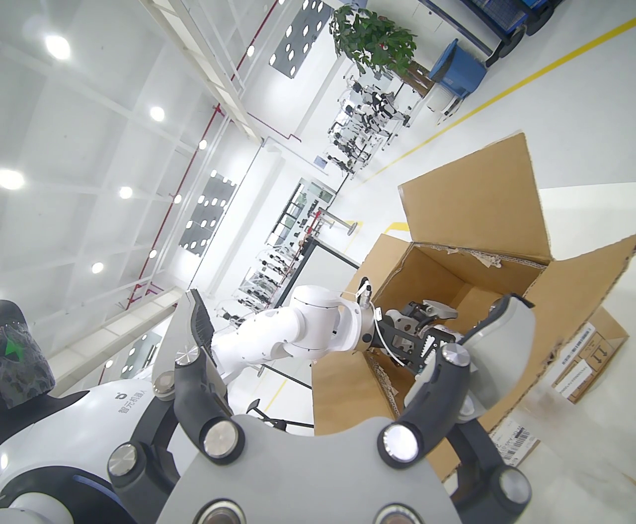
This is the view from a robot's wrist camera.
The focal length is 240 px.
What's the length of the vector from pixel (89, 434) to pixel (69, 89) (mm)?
3858 millimeters.
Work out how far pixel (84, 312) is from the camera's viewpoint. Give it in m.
4.082 meters.
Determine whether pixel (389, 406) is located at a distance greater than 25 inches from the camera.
No.
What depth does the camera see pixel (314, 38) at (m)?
4.383 meters.
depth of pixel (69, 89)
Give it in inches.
95.4 inches.
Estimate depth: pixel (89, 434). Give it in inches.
14.3 inches.
